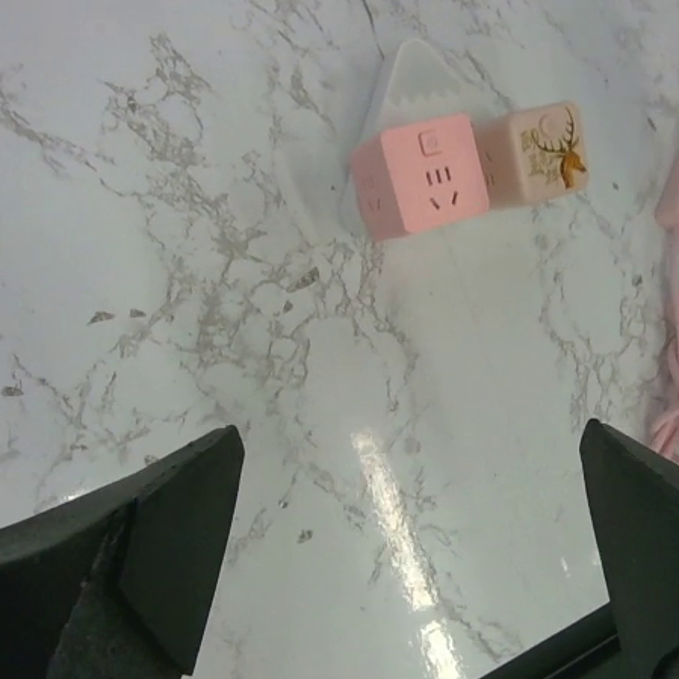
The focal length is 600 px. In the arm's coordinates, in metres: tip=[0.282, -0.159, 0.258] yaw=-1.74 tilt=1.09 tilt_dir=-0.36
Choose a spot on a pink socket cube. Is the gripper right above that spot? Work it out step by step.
Pink socket cube: pixel (419, 182)
Spot straight below the gripper: (286, 461)
Offset right in the picture ≈ 0.057 m
Offset up in the picture ≈ 0.155 m
Picture right, in the arm's axes = (cos(yaw), sin(yaw)) = (cos(-1.74), sin(-1.74)) = (-0.168, -0.986)
Picture up, in the arm's axes = (-sin(yaw), cos(yaw)) = (0.986, -0.168)
Move = offset right * picture right + offset up * picture up = 0.057 * (-0.168, -0.986) + 0.155 * (0.986, -0.168) = (0.143, -0.082) m
Target = tip + move = (0.282, -0.159) + (0.143, -0.082) = (0.425, -0.241) m
Length of the move = sqrt(0.143^2 + (-0.082)^2) = 0.165 m
Lined up (within 0.02 m)? 0.165 >= 0.02, so no
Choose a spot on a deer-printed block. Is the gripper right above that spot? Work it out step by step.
Deer-printed block: pixel (531, 150)
Spot straight below the gripper: (286, 461)
Offset right in the picture ≈ 0.130 m
Offset up in the picture ≈ 0.188 m
Picture right, in the arm's axes = (cos(yaw), sin(yaw)) = (cos(-1.74), sin(-1.74)) = (-0.168, -0.986)
Picture up, in the arm's axes = (-sin(yaw), cos(yaw)) = (0.986, -0.168)
Move = offset right * picture right + offset up * picture up = 0.130 * (-0.168, -0.986) + 0.188 * (0.986, -0.168) = (0.164, -0.160) m
Target = tip + move = (0.282, -0.159) + (0.164, -0.160) = (0.446, -0.319) m
Length of the move = sqrt(0.164^2 + (-0.160)^2) = 0.229 m
Lined up (within 0.02 m)? 0.229 >= 0.02, so no
